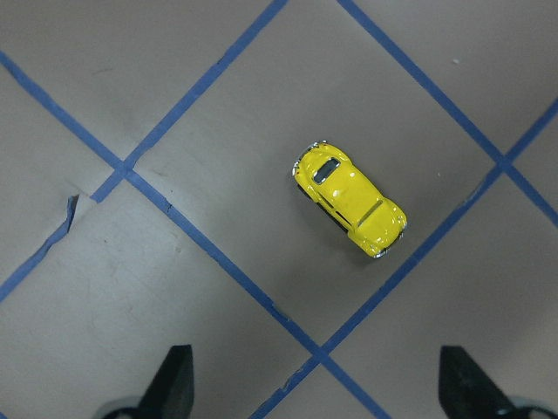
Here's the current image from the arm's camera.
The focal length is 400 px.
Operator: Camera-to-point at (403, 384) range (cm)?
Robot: About 37.7 centimeters
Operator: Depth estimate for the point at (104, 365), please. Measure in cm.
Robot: About 36.1 centimeters
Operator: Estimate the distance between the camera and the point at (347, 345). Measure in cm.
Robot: About 37.2 centimeters
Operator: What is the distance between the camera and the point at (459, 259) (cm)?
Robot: About 37.2 centimeters
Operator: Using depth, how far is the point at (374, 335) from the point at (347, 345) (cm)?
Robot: About 2.6 centimeters
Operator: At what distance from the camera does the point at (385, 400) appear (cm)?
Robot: About 37.7 centimeters
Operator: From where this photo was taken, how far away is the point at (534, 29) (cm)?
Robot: About 36.2 centimeters
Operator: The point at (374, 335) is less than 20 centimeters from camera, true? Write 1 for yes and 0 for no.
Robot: 0
